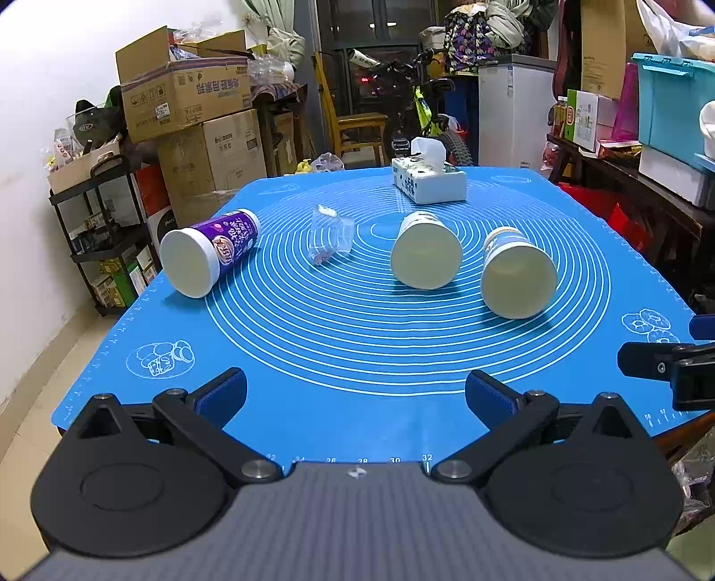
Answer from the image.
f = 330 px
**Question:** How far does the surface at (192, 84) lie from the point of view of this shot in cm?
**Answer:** 83.8

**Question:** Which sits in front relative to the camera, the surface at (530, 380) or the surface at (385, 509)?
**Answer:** surface at (385, 509)

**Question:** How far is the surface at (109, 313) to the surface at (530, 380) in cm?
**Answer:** 145.8

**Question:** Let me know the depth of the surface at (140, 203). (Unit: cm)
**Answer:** 102.3

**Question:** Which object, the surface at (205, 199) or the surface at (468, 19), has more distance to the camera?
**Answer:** surface at (468, 19)

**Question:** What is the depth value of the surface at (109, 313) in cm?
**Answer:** 110.1

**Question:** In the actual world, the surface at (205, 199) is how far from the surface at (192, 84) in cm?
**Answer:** 42.2

